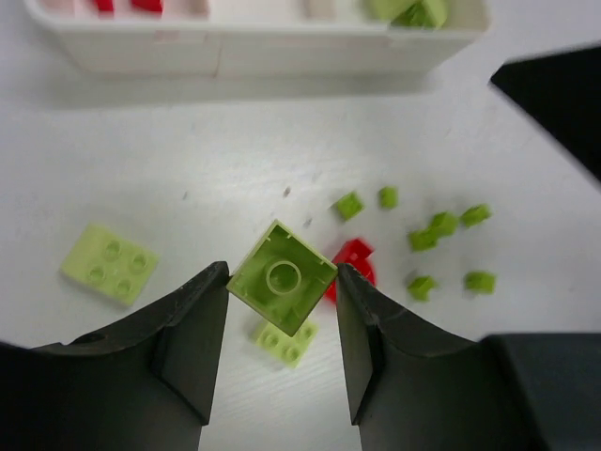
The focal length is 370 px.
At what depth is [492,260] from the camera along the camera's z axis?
32.6 centimetres

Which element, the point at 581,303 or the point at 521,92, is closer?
the point at 521,92

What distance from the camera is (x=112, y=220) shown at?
236mm

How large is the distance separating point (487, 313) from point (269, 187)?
217 mm

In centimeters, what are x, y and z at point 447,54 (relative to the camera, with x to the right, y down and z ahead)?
(11.8, -14.3, 29.7)

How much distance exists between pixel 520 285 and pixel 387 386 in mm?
323

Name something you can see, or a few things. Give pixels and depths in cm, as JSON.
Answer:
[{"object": "flat green plate", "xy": [110, 262], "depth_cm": 21.5}, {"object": "table", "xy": [188, 160], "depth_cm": 25.6}]

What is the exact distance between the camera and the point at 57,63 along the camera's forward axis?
0.239 metres

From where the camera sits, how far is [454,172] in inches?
12.86

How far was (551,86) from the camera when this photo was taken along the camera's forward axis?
169mm

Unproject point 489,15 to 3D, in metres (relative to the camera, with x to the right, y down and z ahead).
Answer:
(0.138, -0.158, 0.267)

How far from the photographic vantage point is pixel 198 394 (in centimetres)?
10.0

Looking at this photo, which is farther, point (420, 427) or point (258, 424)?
point (258, 424)

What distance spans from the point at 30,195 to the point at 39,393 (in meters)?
0.229

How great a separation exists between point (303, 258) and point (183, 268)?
5.21 inches

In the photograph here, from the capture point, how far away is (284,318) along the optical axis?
13.9 centimetres

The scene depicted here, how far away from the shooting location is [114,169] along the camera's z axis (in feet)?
0.790

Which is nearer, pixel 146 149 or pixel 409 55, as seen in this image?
pixel 146 149
